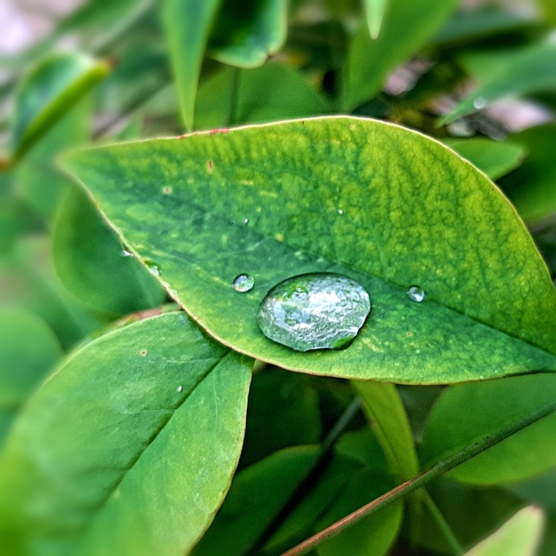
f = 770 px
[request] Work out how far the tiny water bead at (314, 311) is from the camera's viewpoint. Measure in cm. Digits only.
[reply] 6.1
